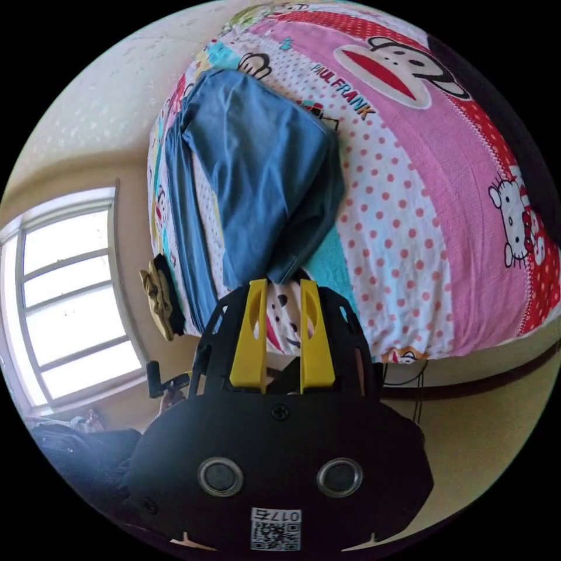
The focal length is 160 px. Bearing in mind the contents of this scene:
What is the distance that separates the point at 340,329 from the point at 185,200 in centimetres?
45.6

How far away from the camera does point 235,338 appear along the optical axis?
0.244 feet

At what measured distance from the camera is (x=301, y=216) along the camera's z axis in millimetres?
153

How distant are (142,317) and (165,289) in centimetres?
79.5

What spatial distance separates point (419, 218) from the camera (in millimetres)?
95

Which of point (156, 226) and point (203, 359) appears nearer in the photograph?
point (203, 359)

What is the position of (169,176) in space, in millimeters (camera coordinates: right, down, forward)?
(-369, -352, 395)

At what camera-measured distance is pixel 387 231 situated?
0.115 m

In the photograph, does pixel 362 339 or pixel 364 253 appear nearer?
pixel 362 339

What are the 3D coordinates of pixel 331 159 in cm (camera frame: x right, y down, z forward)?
(4.9, -12.1, 12.8)

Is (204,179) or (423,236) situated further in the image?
(204,179)

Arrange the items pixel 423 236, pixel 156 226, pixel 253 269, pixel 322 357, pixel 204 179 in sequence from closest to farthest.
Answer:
pixel 322 357 → pixel 423 236 → pixel 253 269 → pixel 204 179 → pixel 156 226

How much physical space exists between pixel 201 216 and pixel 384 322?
14.35 inches

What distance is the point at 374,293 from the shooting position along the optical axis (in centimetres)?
13.3

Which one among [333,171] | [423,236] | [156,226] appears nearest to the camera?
[423,236]

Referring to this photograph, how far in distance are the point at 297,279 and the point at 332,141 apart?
0.152 meters

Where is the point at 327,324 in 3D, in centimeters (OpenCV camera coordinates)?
(2.4, 2.2, 8.1)

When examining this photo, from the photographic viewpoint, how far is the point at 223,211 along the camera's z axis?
19.8 cm

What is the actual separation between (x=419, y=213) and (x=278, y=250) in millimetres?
143

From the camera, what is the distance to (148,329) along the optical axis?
989 millimetres

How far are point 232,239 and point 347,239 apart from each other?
131 millimetres

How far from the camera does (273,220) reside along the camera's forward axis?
150mm

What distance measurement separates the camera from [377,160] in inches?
4.11
